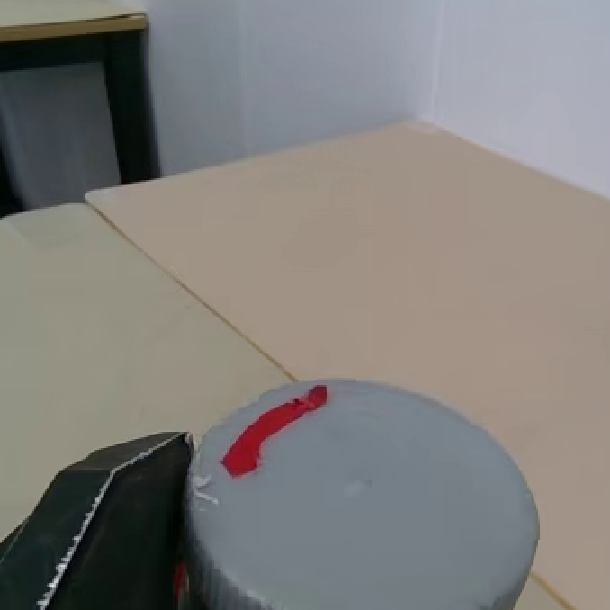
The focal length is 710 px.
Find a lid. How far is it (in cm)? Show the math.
Location: (358, 511)
Endpoints: (192, 525), (537, 534)
Span in pixels = sqrt((537 - 192)**2 + (534 - 525)**2) = 345 px
Actual span ~ 4.2 cm
Depth = focal length * actual span / span in pixels = 710 * 4.2 / 345 = 8.6 cm
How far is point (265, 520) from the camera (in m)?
0.079
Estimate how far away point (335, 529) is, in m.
0.078
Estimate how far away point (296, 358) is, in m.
0.427
